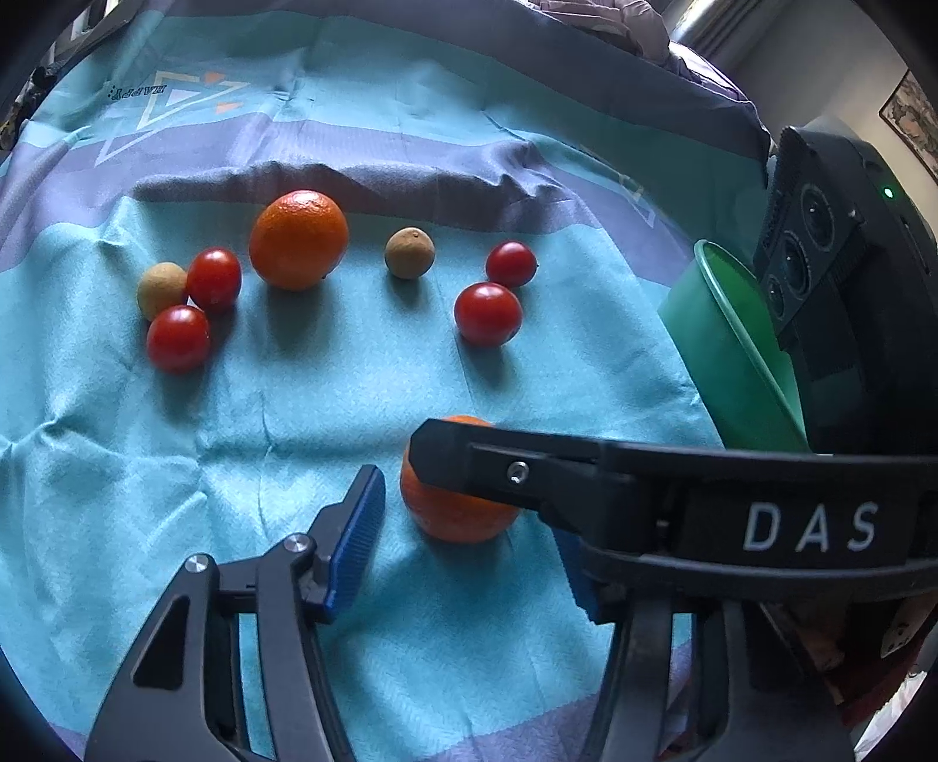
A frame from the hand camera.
Question: 4.2 centimetres of clearance, enough for the tomato at pixel (486,310)? Answer yes or no.
Answer: yes

Question: Any idea how far the small tan fruit at pixel (408,252) is from the orange at pixel (298,244)? Tell me briefly.
Answer: It comes to 5.7 centimetres.

Question: The orange at pixel (298,244) or the small tan fruit at pixel (408,252): which one is nearer the camera? Tell me briefly.
Answer: That would be the orange.

Question: How far does the tomato at pixel (486,310) lie from the point of view of this shot? Tell me briefly.
Answer: Close to 15.9 centimetres.

